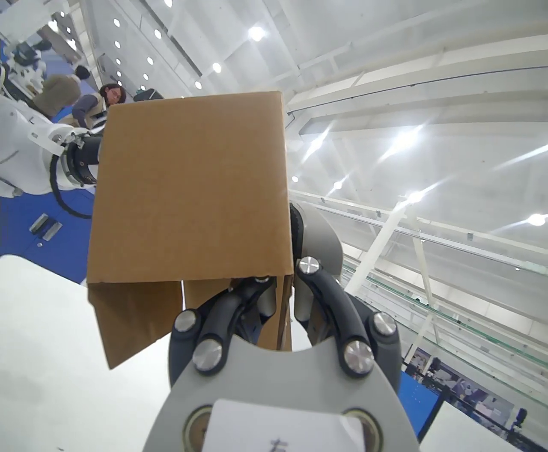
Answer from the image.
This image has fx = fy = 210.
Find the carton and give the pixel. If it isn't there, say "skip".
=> <188, 183>
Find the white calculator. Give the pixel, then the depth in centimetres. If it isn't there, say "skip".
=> skip
